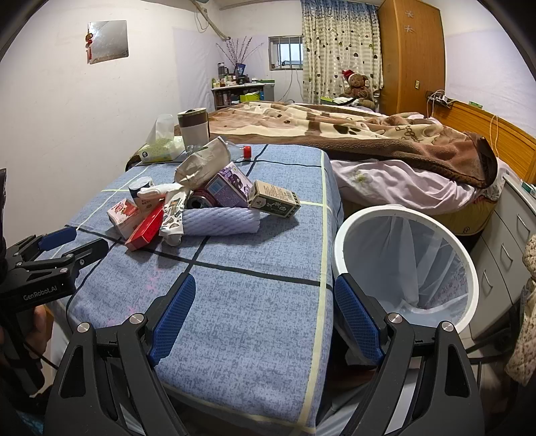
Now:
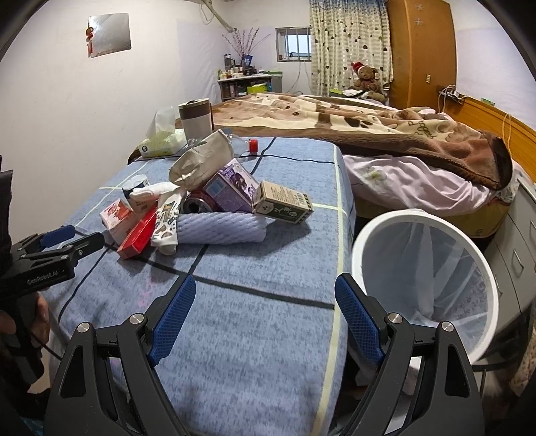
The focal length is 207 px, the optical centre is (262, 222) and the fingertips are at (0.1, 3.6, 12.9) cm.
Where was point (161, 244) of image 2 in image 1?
[168, 233]
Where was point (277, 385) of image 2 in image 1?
[272, 350]
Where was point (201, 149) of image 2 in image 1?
[204, 154]
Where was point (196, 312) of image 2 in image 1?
[200, 291]
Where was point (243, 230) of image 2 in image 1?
[240, 222]
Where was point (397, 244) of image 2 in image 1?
[378, 237]
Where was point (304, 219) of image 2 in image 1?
[293, 214]
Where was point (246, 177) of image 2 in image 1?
[242, 178]
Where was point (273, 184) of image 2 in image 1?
[266, 183]
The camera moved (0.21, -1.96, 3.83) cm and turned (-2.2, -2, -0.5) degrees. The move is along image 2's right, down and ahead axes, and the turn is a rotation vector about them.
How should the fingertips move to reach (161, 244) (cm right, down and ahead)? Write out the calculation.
In image 1: (168, 233)
Lens distortion: small
Corrected for the turn = (168, 233) rotated by (2.2, 2, 0.5) degrees = (177, 224)
Disparity in y = 224 - 244 = -20 px
Pixels from centre = 224 - 222 = 2 px
Depth = (focal length * move down - pixels from centre * move ahead) / disparity = (207 * (-1.96) - 2 * 3.83) / (-20) = (-405.72 - 7.66) / (-20) = -413.38 / (-20) = 20.7 cm
Right of the camera: about -11.1 cm
Down from the camera: about 2.4 cm
From the fingertips = (right, down, depth) - fingertips = (-11.1, 2.4, 20.7) - (0.1, 3.6, 12.9) = (-11.2, -1.2, 7.8) cm
Between the fingers? no
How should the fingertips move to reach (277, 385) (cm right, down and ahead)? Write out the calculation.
In image 1: (272, 350)
Lens distortion: too large to triangulate
Depth: about 12.5 cm
Right of the camera: about 1.2 cm
Down from the camera: about 12.7 cm
From the fingertips = (right, down, depth) - fingertips = (1.2, 12.7, 12.5) - (0.1, 3.6, 12.9) = (1.1, 9.1, -0.4) cm
Between the fingers? no
